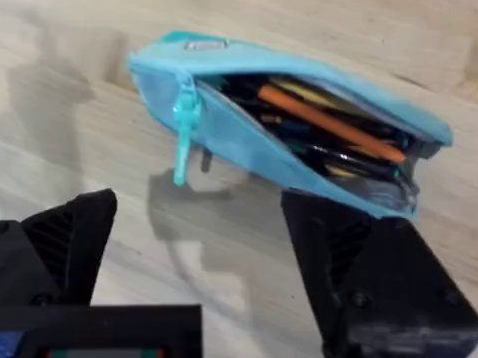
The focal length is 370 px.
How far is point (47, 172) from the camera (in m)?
0.358
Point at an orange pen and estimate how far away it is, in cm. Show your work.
Pixel: (327, 124)
Edges: (259, 89), (404, 160)
Size in the image = sqrt((404 - 259)**2 + (160 - 89)**2) = 161 px
Physical size ~ 11.4 cm
Distance from the camera = focal length * physical size / size in the image = 370 * 11.4 / 161 = 26.2 cm
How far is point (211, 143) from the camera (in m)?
0.291
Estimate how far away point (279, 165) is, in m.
0.245
